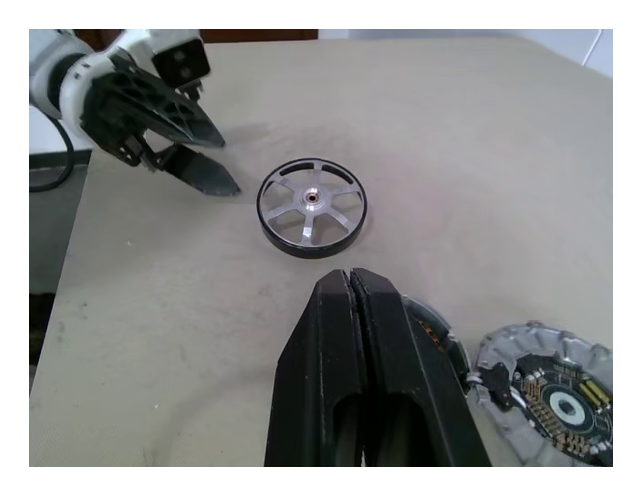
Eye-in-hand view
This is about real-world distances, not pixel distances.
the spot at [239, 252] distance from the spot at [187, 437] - 12cm.
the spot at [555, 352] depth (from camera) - 18cm.
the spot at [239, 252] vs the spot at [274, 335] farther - The spot at [239, 252].
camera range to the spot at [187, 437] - 17cm.
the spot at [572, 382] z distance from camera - 17cm.
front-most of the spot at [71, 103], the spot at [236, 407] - The spot at [236, 407].
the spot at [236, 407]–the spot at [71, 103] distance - 21cm.
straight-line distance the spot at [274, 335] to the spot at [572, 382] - 15cm.
